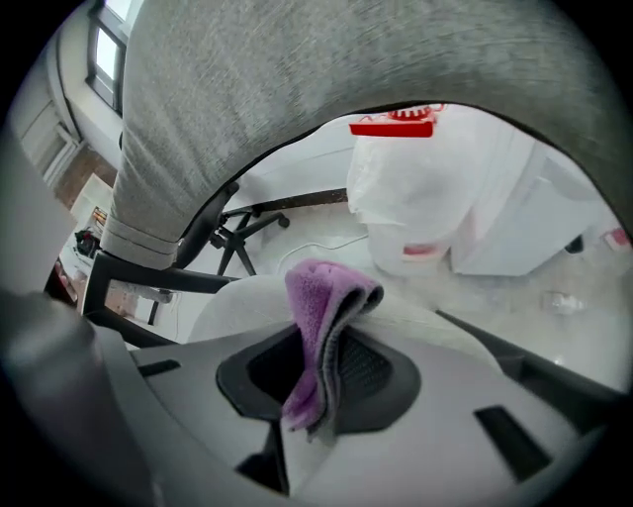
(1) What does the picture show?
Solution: A fisheye view from a gripper shows a folded purple and grey cloth at its jaws, with a grey-sleeved arm above and a white bag and clear plastic bin behind.
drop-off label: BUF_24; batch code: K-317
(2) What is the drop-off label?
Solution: The drop-off label is BUF_24.
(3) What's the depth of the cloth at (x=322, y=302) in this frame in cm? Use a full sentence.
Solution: From where the picture was taken, the cloth at (x=322, y=302) is about 8.5 cm away.
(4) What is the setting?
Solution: It is an indoor room with a pale floor, a wheeled chair base and a window.
